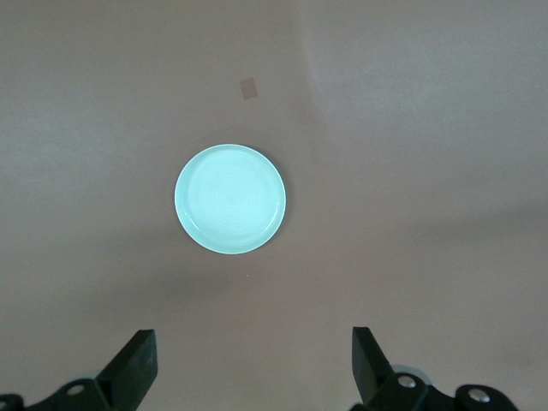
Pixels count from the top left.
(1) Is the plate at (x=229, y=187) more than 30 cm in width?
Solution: no
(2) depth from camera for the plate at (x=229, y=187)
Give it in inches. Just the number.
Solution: 22.1
